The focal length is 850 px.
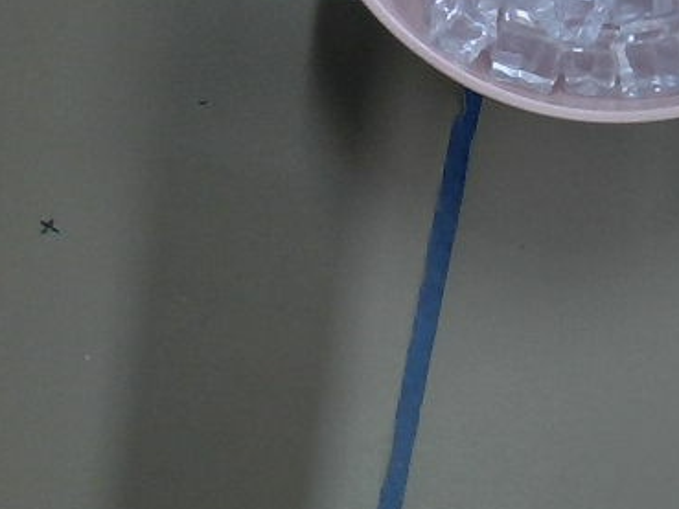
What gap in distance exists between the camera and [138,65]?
1.227ft

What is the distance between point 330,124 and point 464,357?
0.115 meters

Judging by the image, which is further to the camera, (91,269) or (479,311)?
(91,269)

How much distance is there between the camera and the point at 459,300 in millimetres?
361

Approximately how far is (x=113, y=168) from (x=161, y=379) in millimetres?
94

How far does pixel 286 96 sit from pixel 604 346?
17.2cm

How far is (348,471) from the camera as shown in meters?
0.373

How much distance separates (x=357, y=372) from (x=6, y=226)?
164 mm

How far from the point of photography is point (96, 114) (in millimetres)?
378

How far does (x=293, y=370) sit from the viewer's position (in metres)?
0.373

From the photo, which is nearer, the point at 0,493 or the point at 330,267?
the point at 330,267

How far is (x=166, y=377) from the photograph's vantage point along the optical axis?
15.02 inches

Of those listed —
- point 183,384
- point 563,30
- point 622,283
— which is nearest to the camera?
point 563,30

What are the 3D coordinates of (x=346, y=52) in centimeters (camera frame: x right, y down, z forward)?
(0.3, -8.5, 36.1)

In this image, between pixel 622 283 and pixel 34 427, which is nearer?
pixel 622 283

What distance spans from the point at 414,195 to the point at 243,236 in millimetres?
76

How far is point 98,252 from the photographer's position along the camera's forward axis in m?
0.382

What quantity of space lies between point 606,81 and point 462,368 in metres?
0.136

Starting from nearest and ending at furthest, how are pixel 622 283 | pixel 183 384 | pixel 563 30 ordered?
pixel 563 30 → pixel 622 283 → pixel 183 384

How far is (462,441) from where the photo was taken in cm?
36.5

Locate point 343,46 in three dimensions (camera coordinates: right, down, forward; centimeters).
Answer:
(0.2, -8.7, 36.1)

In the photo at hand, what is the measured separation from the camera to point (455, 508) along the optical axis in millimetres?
367

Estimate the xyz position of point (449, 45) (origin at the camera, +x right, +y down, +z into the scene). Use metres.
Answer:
(0.038, -0.073, 0.293)
